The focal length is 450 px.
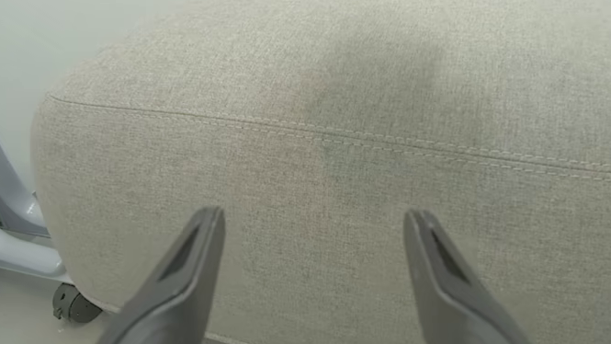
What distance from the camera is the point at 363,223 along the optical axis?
11.31 inches

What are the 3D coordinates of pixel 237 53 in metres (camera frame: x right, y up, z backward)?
(-0.052, 0.091, -0.357)

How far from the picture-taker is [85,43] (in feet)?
2.409

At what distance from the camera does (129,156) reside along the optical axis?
0.337m

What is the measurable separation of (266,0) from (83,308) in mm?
419

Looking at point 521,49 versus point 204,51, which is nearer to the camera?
point 521,49

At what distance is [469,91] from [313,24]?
14.5 cm

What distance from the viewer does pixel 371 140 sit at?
289mm

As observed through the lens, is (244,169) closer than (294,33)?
Yes

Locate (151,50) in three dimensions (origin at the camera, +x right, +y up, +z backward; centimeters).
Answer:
(-12.7, 10.0, -37.8)

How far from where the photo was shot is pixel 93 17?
741 mm

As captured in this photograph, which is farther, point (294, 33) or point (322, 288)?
point (294, 33)

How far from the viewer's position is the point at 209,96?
330 mm

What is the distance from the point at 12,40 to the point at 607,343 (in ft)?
2.400

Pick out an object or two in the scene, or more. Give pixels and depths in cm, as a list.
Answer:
- seat [375, 112]: 29.6 cm

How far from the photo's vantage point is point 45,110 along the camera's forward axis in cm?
37.8

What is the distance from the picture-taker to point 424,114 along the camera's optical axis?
11.39 inches

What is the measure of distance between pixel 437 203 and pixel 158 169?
0.196 metres
